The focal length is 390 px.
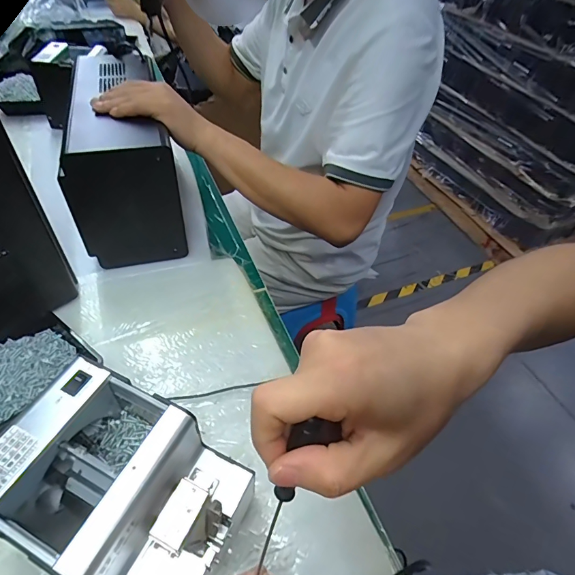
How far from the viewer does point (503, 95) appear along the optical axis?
1.531 metres

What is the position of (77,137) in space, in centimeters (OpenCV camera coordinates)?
(-26.3, -18.8, 48.7)

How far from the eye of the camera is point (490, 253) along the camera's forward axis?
179.6cm

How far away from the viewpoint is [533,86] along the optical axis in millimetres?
1384

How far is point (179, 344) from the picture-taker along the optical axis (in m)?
0.524

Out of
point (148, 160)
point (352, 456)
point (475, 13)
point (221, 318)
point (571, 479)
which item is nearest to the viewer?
point (352, 456)

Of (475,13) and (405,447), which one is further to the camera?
(475,13)

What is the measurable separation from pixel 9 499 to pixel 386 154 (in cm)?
55.3

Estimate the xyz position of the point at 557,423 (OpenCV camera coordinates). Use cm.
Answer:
(84.2, 42.4, 121.5)

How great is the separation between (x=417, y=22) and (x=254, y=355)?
482mm

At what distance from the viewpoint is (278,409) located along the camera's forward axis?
17.7cm

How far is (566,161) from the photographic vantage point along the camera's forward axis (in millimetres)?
1358

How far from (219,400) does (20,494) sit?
0.699 feet

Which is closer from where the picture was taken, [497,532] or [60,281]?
[60,281]

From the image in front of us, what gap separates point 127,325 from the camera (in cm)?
54.0

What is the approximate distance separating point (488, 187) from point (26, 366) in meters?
1.820

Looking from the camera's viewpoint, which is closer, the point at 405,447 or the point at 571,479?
the point at 405,447

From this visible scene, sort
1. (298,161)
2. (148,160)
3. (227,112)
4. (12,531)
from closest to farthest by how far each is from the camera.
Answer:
(12,531)
(148,160)
(298,161)
(227,112)

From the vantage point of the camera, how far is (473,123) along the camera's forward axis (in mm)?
1732

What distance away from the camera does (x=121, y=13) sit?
59.65 inches

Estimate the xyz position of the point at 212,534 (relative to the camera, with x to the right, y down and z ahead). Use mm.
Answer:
(-60, 200, 315)

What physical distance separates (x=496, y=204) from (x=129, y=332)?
1.690 metres

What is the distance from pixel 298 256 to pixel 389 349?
0.646 meters
